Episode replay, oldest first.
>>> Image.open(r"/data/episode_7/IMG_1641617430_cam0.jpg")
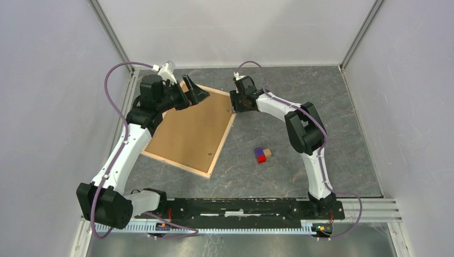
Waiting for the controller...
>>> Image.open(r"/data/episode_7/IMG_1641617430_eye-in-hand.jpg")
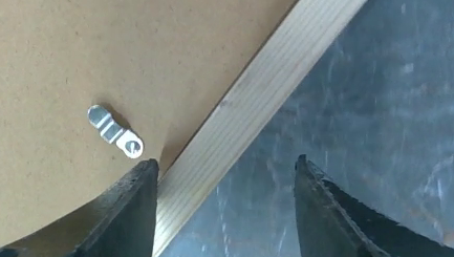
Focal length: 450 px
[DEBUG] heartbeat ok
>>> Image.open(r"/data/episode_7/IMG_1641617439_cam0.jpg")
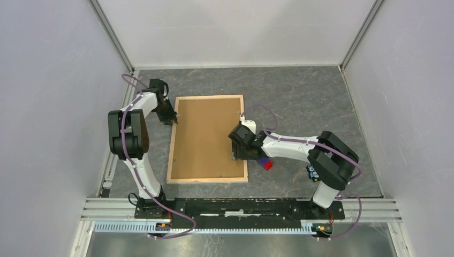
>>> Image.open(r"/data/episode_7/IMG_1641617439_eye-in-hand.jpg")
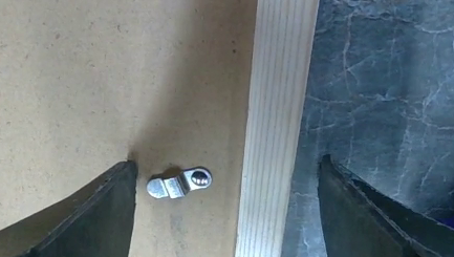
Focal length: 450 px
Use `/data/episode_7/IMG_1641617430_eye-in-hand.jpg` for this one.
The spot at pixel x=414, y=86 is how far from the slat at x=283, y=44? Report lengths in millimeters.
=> I get 45mm.
